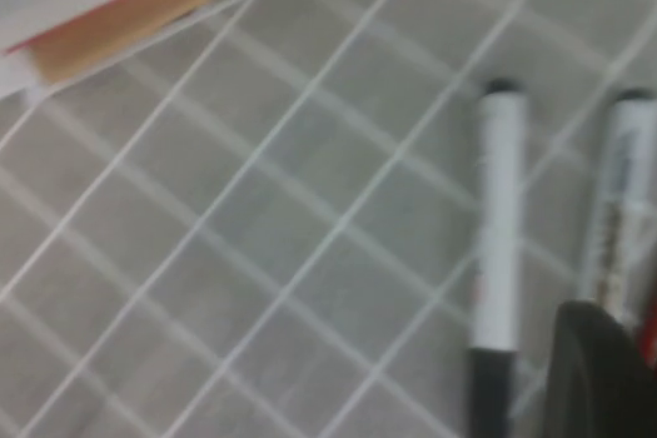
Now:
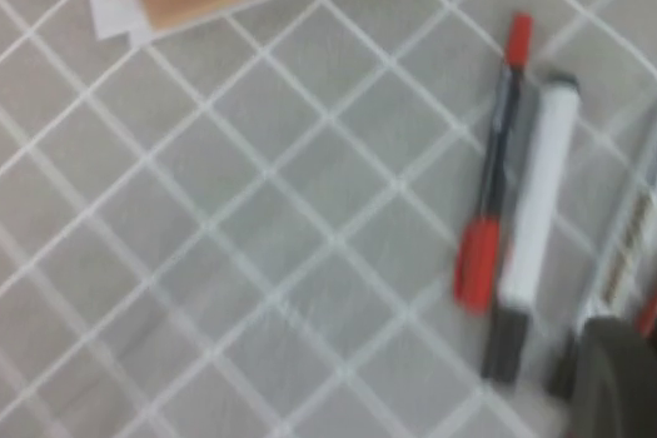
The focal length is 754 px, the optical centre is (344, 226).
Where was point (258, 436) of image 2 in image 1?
out of view
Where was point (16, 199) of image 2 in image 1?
out of view
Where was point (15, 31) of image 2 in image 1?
out of view
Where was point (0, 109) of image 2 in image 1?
out of view
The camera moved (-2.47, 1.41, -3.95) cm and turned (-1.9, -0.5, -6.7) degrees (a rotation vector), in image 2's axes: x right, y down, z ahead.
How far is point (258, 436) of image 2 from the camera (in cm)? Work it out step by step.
Match in image 1: out of view, so can't triangulate
Depth by eye: about 34.0 cm
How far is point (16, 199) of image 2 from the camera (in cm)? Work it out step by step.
Match in image 1: out of view, so can't triangulate
Depth by eye: about 37.4 cm
